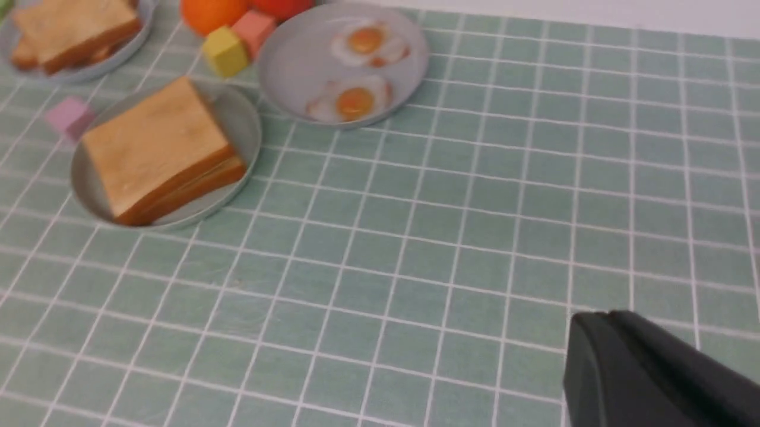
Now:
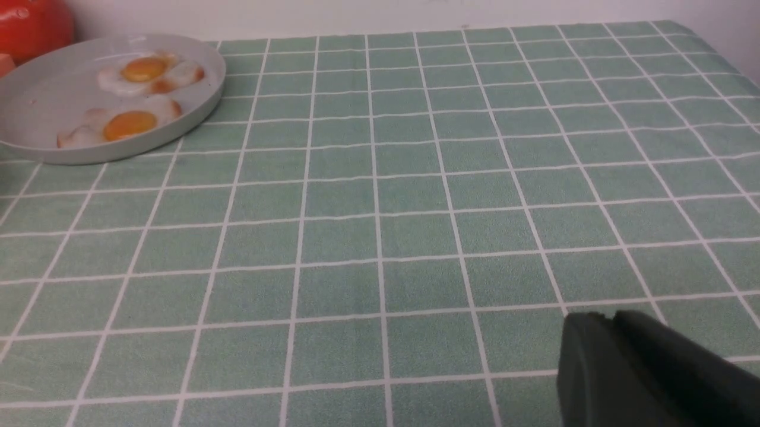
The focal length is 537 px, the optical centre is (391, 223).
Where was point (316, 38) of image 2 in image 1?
[502, 19]
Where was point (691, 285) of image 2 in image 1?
[729, 327]
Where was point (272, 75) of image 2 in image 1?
[460, 58]
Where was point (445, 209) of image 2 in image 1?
[569, 222]
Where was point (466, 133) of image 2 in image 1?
[605, 153]
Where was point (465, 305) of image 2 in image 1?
[563, 302]
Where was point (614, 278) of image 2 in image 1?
[675, 308]
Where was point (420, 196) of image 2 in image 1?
[553, 206]
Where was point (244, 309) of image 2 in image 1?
[422, 270]
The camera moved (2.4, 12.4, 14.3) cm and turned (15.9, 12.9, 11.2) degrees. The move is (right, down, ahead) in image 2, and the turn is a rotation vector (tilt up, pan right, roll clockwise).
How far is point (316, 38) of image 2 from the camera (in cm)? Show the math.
In image 1: (502, 19)
Lens distortion: small
With the camera's turn undone = (502, 19) rotated by (-15.9, -12.9, -11.2) degrees = (352, 174)
Shift in y = 174 - 38 = 136 px
Pixels from centre = 174 - 223 = -49 px
Depth = (focal length * move down - pixels from centre * move ahead) / shift = (537 * 12.4 - (-49) * 14.3) / 136 = (6658.8 - (-700.7)) / 136 = 7359.5 / 136 = 54.1 cm
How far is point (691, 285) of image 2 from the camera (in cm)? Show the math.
In image 1: (729, 327)
Lens distortion: small
With the camera's turn undone = (729, 327) rotated by (-15.9, -12.9, -11.2) degrees = (624, 415)
Shift in y = 415 - 285 = 130 px
Pixels from centre = 415 - 223 = 192 px
Depth = (focal length * move down - pixels from centre * move ahead) / shift = (537 * 12.4 - 192 * 14.3) / 130 = (6658.8 - 2745.6) / 130 = 3913.2 / 130 = 30.1 cm
